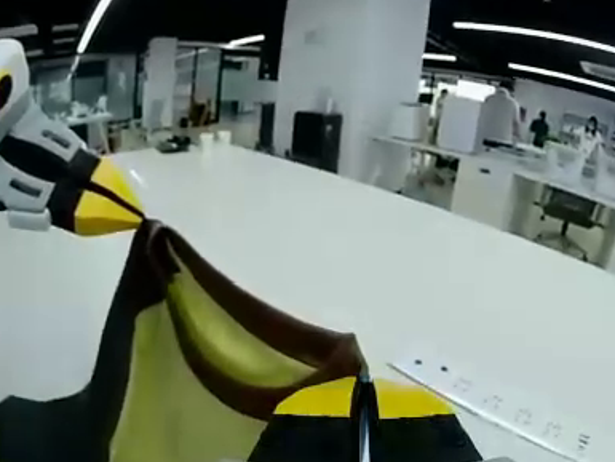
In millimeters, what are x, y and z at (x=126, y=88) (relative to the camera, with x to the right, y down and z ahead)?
(-3636, -2703, 5523)

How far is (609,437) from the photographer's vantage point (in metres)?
0.208

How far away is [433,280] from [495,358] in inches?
8.11

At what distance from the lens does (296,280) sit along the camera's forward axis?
1.777 feet

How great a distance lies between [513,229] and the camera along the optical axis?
2.219 metres

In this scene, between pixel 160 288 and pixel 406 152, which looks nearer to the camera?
pixel 160 288

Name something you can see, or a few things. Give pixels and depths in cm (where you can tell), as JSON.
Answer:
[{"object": "white pillar", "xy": [347, 48], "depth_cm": 256.7}, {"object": "white power strip", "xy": [500, 406], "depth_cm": 29.1}, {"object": "yellow fabric", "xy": [165, 406]}, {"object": "black panel", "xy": [53, 432]}]

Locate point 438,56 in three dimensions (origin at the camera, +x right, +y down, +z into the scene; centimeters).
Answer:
(218.2, -309.4, 504.9)

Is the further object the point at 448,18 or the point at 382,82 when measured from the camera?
the point at 448,18

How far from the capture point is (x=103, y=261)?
0.551 m

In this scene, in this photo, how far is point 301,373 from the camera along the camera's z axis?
0.146 meters

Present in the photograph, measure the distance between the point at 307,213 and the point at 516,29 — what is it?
15.896ft

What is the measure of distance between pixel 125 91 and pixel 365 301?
22.488 feet

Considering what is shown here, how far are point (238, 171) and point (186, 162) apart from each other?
298 millimetres

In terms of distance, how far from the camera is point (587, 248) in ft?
7.584

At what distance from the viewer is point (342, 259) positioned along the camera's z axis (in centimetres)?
61.4

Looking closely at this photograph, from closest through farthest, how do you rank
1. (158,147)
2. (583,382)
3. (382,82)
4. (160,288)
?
1. (160,288)
2. (583,382)
3. (158,147)
4. (382,82)

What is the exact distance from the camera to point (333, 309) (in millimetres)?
471
